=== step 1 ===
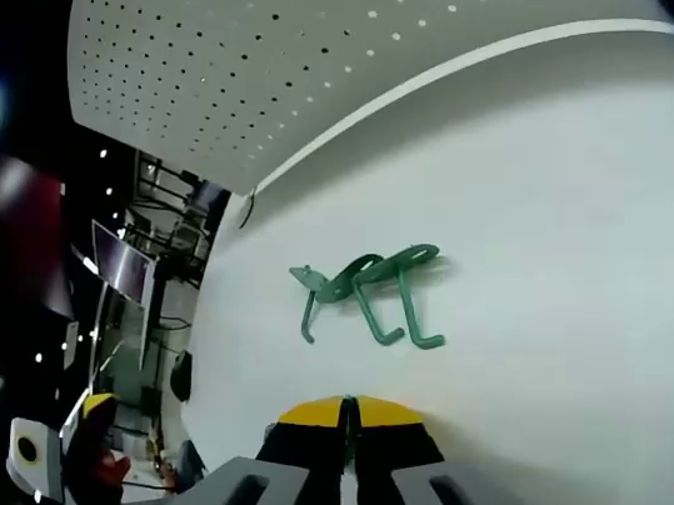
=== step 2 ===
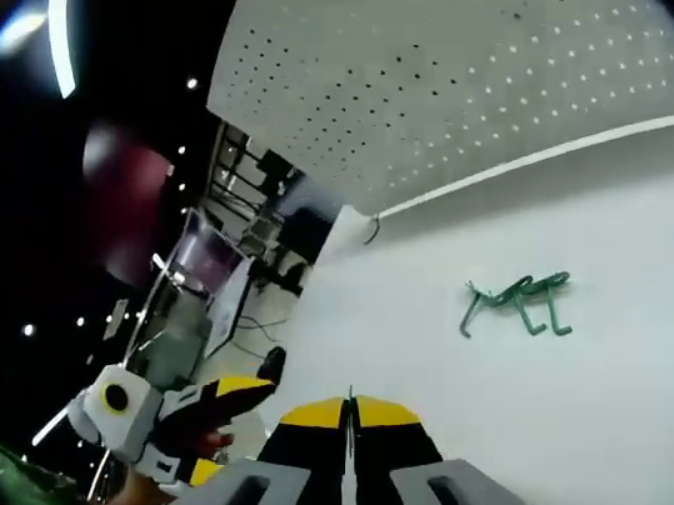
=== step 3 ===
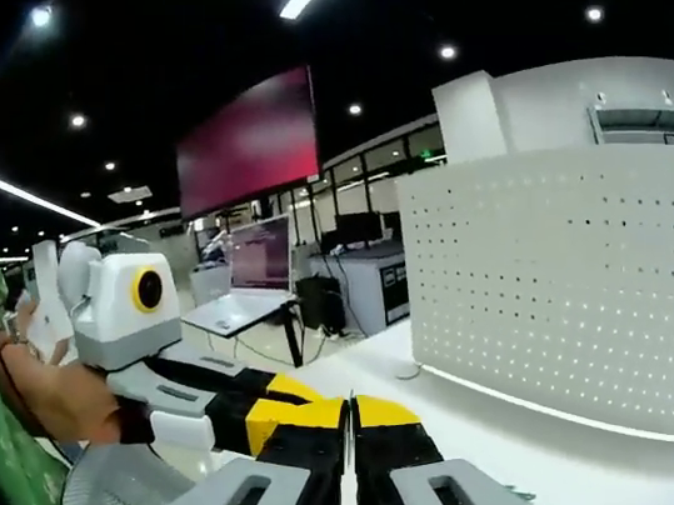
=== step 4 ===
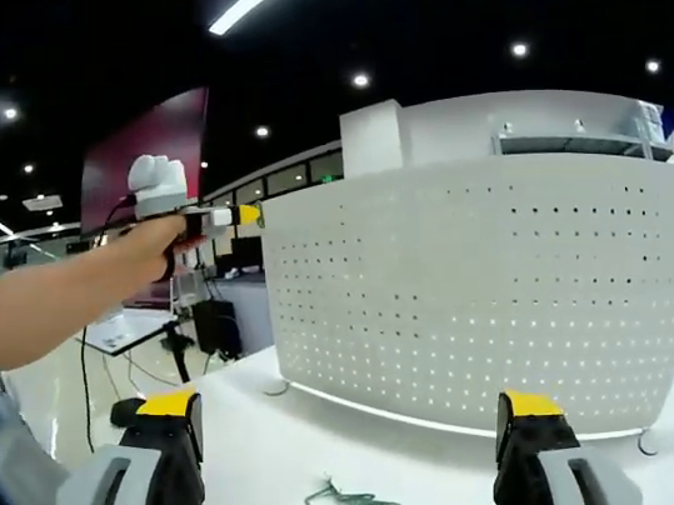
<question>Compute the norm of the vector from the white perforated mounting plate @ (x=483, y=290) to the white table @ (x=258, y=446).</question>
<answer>37.9 cm</answer>
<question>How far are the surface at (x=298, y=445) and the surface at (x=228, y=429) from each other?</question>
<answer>12.9 cm</answer>
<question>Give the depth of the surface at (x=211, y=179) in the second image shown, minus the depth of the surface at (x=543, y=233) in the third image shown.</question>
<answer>527.3 cm</answer>
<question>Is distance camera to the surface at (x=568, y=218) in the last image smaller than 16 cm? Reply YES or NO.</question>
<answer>NO</answer>
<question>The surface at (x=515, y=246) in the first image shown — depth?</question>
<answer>9.1 cm</answer>
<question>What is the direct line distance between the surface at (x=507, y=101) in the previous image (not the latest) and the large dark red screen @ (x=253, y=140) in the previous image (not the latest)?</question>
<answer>275.0 cm</answer>
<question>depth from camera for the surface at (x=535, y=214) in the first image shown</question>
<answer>8.7 cm</answer>
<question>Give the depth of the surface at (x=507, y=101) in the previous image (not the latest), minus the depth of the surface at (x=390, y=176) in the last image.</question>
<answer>170.1 cm</answer>
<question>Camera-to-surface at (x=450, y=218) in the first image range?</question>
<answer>12.2 cm</answer>
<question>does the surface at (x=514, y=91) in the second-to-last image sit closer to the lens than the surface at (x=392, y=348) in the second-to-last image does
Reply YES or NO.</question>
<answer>NO</answer>
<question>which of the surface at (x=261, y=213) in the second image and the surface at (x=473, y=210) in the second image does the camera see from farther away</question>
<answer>the surface at (x=261, y=213) in the second image</answer>
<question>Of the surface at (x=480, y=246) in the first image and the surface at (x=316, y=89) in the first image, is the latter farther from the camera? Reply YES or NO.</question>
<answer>YES</answer>
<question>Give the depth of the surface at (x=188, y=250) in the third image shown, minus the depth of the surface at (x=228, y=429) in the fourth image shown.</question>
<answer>511.7 cm</answer>
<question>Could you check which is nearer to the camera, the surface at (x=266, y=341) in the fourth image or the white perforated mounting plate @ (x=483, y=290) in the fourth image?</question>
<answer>the white perforated mounting plate @ (x=483, y=290) in the fourth image</answer>
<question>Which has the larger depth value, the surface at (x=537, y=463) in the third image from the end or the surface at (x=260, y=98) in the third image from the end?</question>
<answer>the surface at (x=260, y=98) in the third image from the end</answer>
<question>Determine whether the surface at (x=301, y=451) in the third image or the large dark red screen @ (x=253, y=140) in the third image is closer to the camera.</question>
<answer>the surface at (x=301, y=451) in the third image</answer>
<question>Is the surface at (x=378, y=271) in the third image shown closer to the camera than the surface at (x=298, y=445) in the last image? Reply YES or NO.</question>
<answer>NO</answer>
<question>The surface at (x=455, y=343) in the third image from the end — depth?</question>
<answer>20.8 cm</answer>
